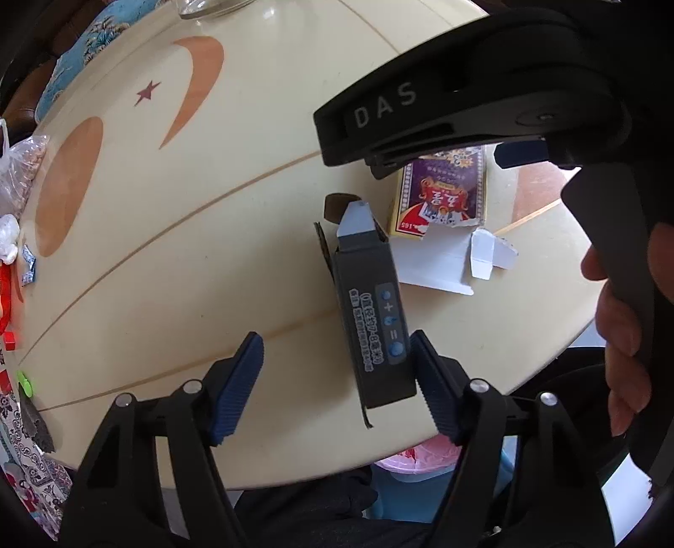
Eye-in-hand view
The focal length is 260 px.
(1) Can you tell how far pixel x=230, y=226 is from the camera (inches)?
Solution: The depth is 6.3 in.
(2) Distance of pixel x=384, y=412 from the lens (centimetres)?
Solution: 15.0 cm or so.
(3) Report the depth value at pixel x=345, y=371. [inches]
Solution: 6.0 in from the camera.
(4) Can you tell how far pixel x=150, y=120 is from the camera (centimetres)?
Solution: That's 17.2 cm.
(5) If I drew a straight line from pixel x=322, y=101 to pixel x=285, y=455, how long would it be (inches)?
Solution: 10.3 in
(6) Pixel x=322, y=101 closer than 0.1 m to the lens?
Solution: no
